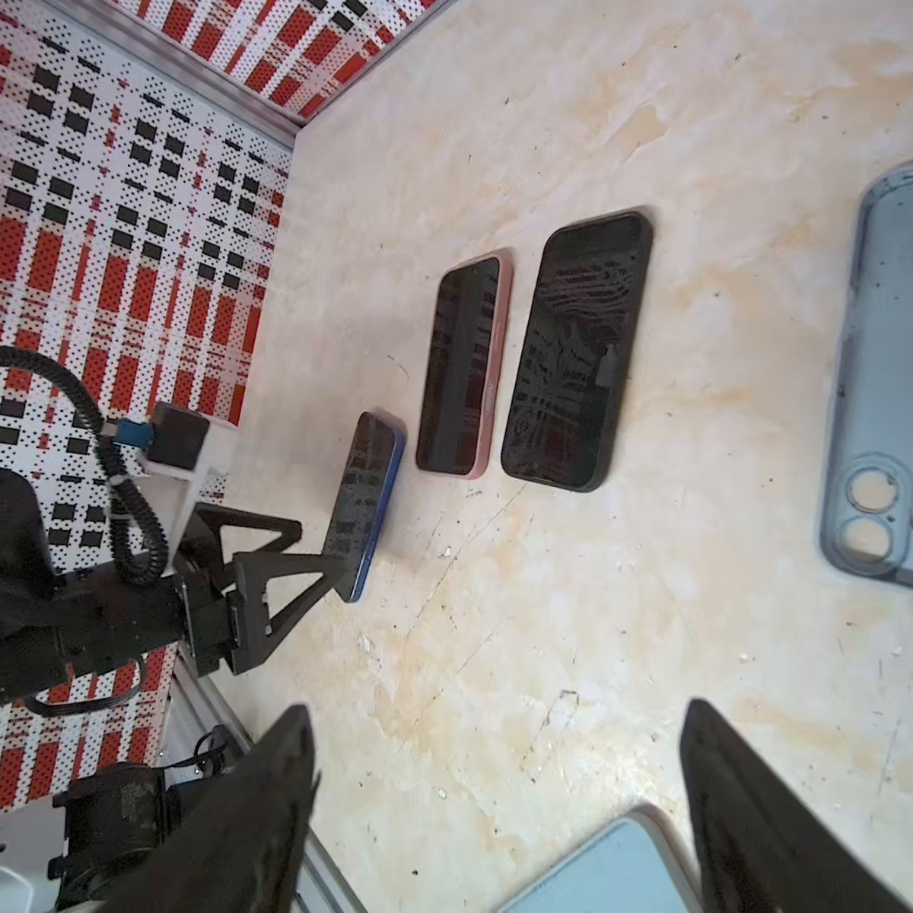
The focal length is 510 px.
Between the blue-edged dark-screened phone at pixel (376, 445) and the pink-rimmed phone at pixel (468, 334), what's closest to the camera?
A. the pink-rimmed phone B. the blue-edged dark-screened phone
Answer:
A
What's the span of the pink-rimmed phone at pixel (468, 334) along its longest direction?
A. 28 cm B. 15 cm
Answer:
B
Next, the distance between the blue-edged dark-screened phone at pixel (376, 445) and the pink-rimmed phone at pixel (468, 334).
A. 13 cm B. 8 cm
Answer:
A
